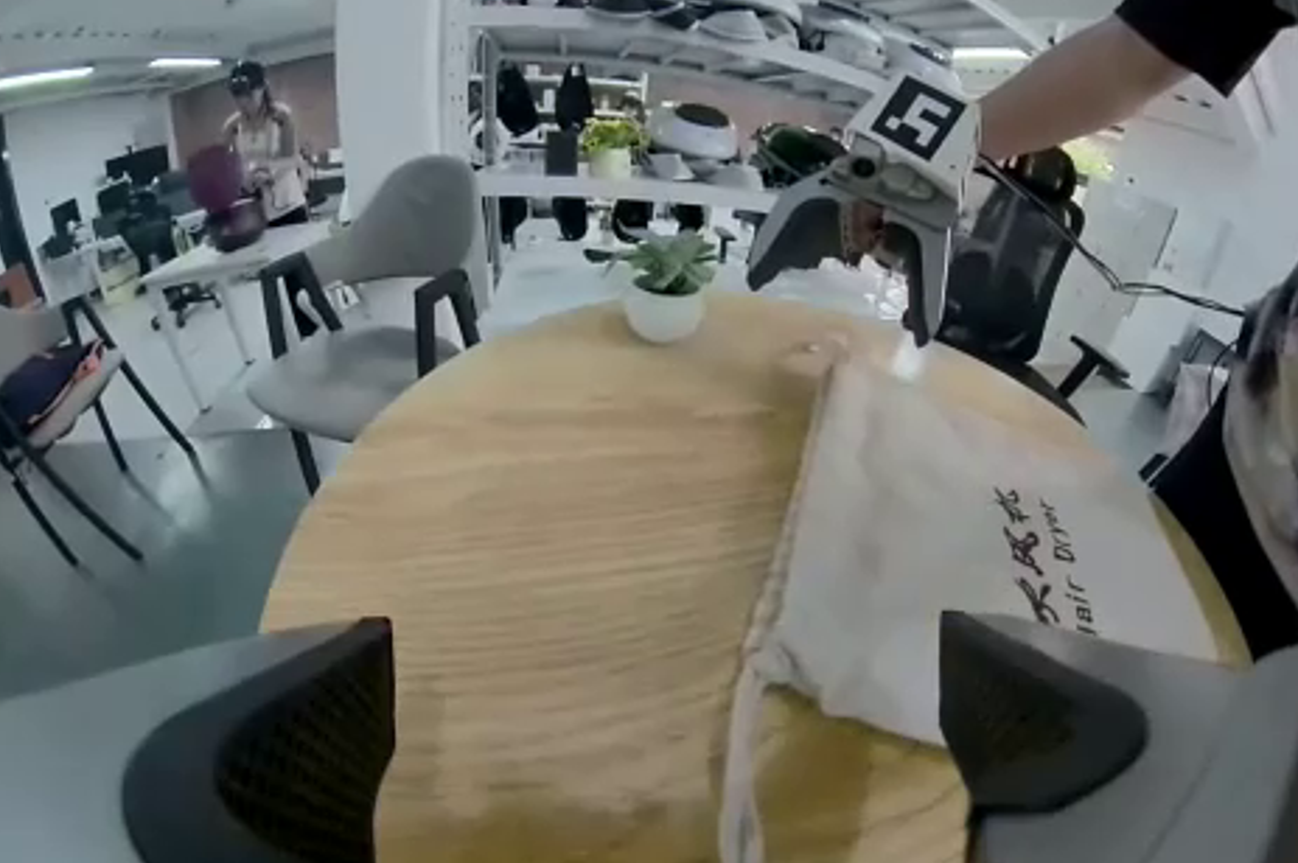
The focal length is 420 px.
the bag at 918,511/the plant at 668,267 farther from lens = the plant
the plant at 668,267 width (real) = 5.5cm
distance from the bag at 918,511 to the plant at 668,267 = 21.9cm
